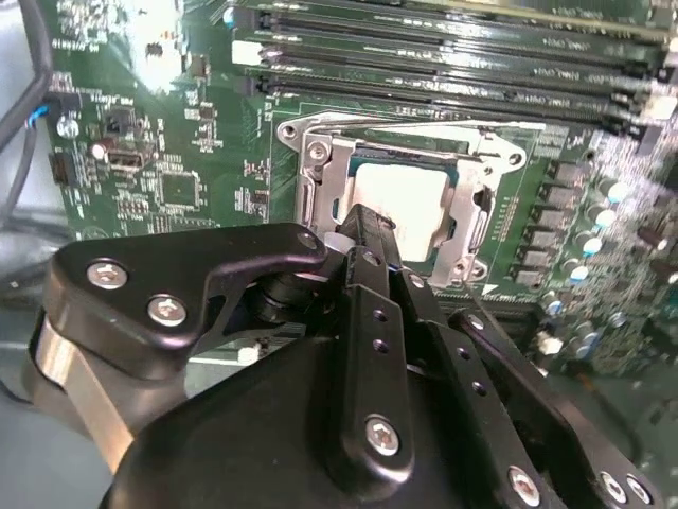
- Estimate, in the real 3D scene, the distance from the spot at pixel <332, 187> to the spot at pixel <452, 346>.
- 9.8 centimetres or so.
- Of the spot at pixel <659, 288> and the motherboard at <160, 179>, which sits deeper in the scene?
- The spot at pixel <659, 288> is the farther one.
- Compared with the spot at pixel <416, 331>, is the spot at pixel <414, 188> farther from the camera?
- yes
- In this picture, how far from the camera is the cpu at <409, 200>?
- The camera is 17.7 centimetres from the cpu at <409, 200>.
- How far back from the lens is the spot at pixel <452, 346>?
- It's 9.5 centimetres away.
- Does the gap between the lens and the spot at pixel <332, 187> exceed 10 centimetres?
- yes
- Could you work out the distance between the cpu at <409, 200> and the motherboard at <160, 179>?
- Straight line: 10.7 centimetres.
